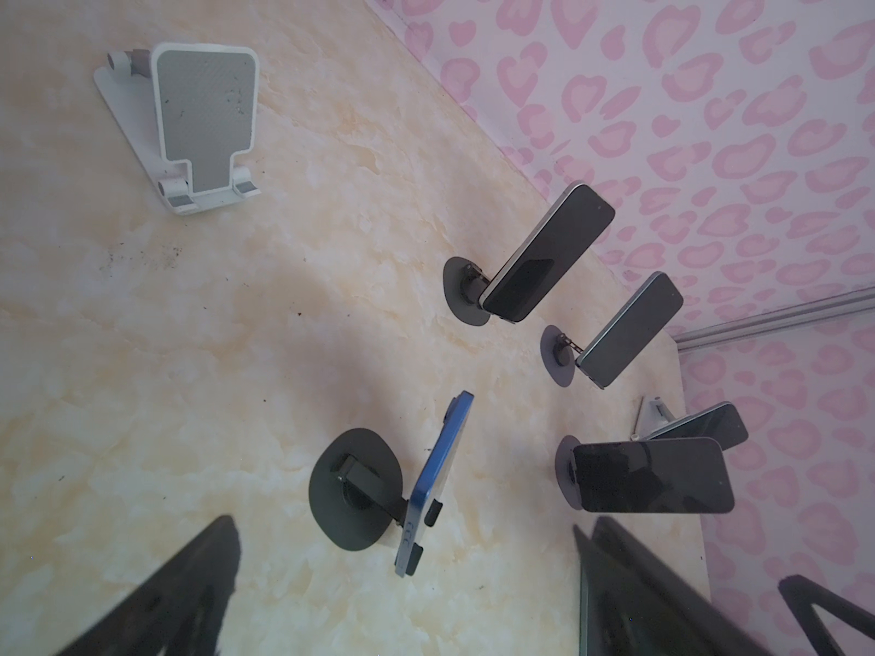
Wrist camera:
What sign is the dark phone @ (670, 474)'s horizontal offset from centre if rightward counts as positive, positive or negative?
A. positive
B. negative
A. positive
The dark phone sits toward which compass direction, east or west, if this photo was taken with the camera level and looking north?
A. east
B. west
A. east
